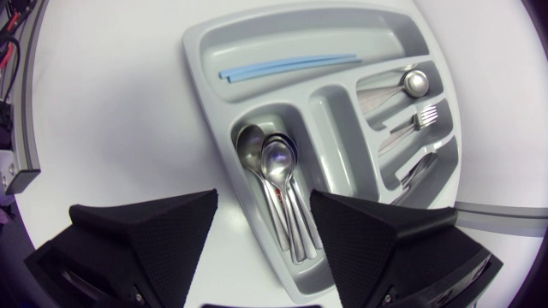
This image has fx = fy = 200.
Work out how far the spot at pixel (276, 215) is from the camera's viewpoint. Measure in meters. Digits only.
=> 0.168
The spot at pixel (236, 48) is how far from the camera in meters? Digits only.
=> 0.175
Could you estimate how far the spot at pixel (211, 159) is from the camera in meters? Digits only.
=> 0.166
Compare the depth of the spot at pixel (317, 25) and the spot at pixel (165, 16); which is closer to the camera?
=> spot at pixel (165, 16)
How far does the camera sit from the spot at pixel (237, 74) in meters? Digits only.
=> 0.170
